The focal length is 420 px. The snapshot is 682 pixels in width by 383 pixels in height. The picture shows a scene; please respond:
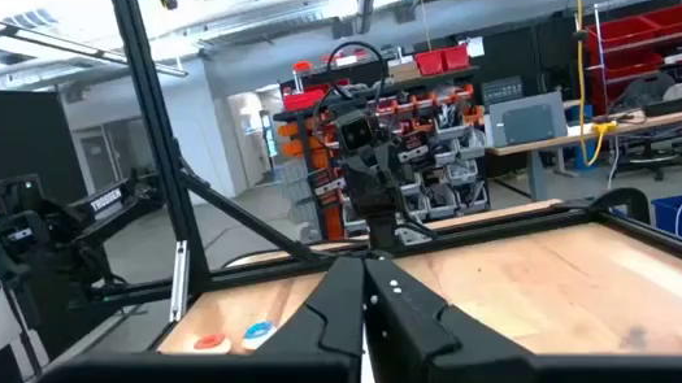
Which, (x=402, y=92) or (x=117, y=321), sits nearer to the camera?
(x=402, y=92)

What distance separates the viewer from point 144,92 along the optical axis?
27.31 inches

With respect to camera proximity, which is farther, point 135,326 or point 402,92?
point 135,326

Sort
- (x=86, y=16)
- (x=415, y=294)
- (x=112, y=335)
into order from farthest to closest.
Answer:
(x=86, y=16), (x=112, y=335), (x=415, y=294)

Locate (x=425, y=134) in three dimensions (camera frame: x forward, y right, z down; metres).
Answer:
(2.120, 0.415, -0.284)

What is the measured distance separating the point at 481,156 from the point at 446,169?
0.176 m

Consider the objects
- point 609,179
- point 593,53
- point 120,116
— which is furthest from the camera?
point 120,116

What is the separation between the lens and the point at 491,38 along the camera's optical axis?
3.599 meters

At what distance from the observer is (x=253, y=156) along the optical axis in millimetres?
4600

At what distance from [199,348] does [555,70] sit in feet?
12.362

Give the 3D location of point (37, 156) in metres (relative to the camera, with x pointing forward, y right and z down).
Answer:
(2.190, -1.656, -0.191)

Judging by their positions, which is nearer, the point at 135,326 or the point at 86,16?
the point at 135,326

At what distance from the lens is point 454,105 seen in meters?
2.097

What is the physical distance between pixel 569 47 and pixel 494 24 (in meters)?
0.657

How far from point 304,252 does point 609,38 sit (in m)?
3.803

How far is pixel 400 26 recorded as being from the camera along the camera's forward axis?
4.028 meters

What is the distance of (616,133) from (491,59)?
1.786 m

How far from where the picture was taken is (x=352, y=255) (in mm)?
758

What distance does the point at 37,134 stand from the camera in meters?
2.239

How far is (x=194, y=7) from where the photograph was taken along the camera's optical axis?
4249mm

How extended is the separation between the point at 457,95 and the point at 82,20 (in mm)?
3792

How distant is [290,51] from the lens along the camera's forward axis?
4464mm

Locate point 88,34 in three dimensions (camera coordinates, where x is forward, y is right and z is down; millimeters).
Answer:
(4227, -2626, -1636)
